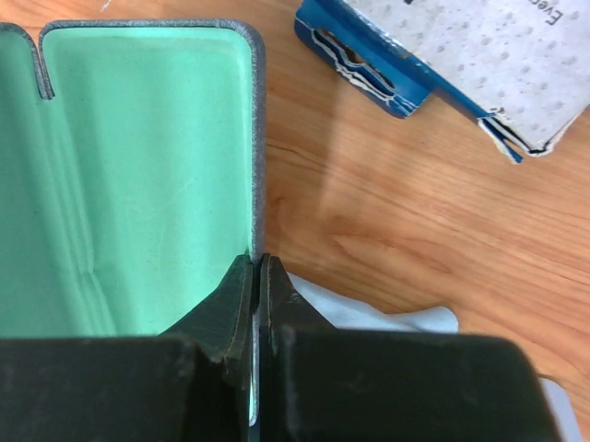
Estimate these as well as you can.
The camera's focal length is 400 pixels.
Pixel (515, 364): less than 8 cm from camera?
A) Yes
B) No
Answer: A)
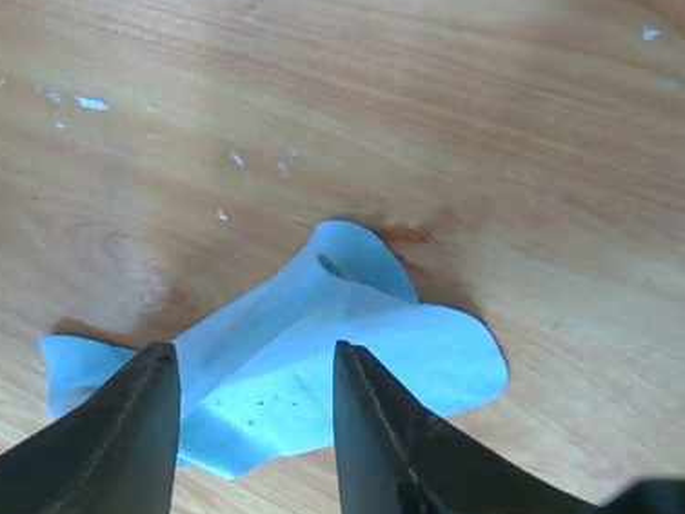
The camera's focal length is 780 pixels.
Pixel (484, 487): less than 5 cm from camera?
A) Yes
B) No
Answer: B)
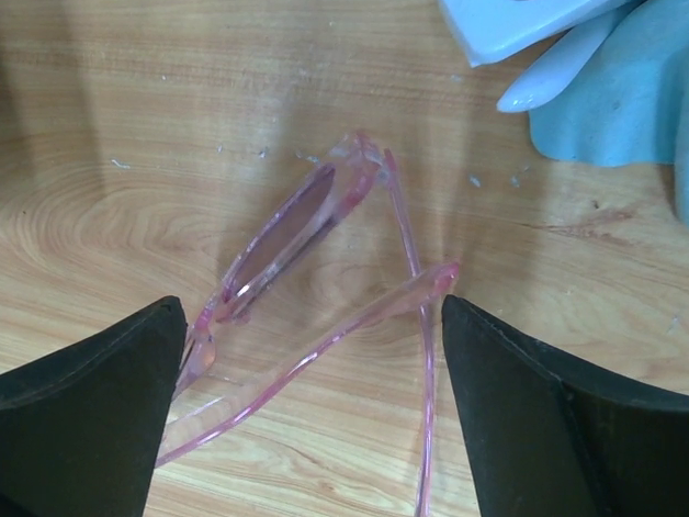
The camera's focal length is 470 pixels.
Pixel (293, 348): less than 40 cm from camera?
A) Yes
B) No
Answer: A)
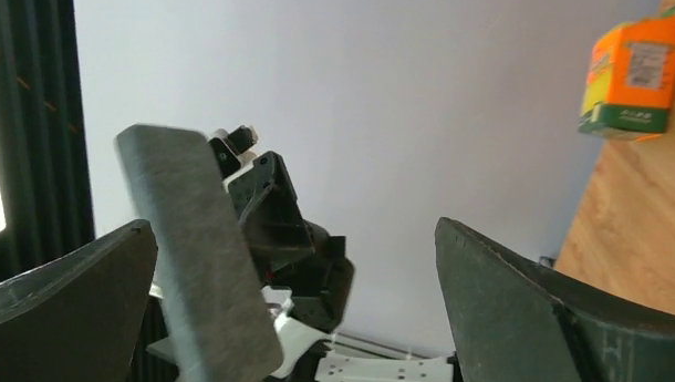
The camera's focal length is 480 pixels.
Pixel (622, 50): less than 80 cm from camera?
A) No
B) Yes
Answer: B)
